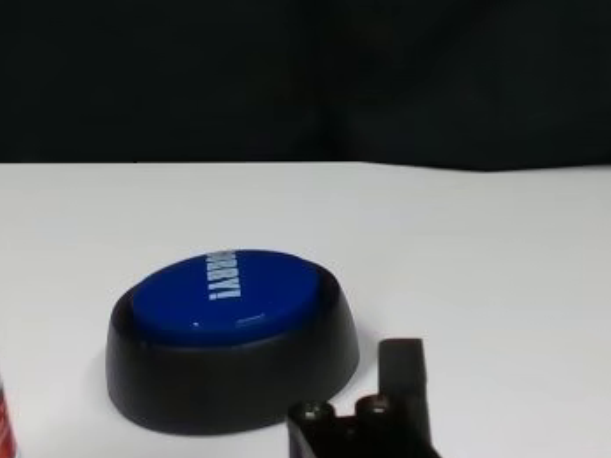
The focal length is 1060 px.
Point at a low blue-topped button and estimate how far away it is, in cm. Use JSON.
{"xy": [220, 299], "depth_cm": 35.0}
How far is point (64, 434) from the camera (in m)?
0.349
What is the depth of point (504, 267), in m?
0.451
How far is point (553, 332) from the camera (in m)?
0.391
